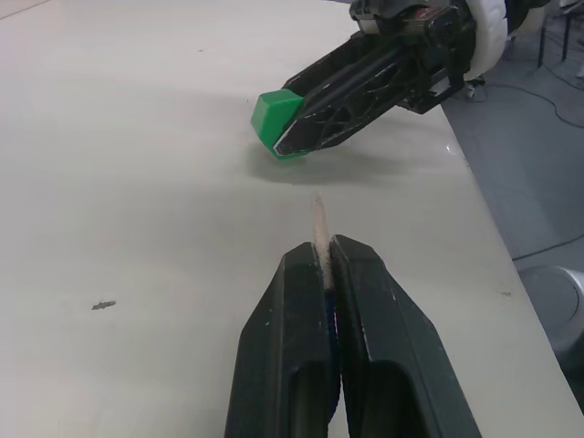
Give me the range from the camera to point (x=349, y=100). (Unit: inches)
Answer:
6.6 inches
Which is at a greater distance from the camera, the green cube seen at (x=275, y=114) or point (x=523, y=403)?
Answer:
The green cube seen at (x=275, y=114)
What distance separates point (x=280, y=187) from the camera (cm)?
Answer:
17.9 centimeters
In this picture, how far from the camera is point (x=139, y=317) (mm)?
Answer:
119 millimeters
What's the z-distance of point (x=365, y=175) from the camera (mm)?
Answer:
196 millimeters
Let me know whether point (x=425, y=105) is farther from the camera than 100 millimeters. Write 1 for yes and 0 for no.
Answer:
1
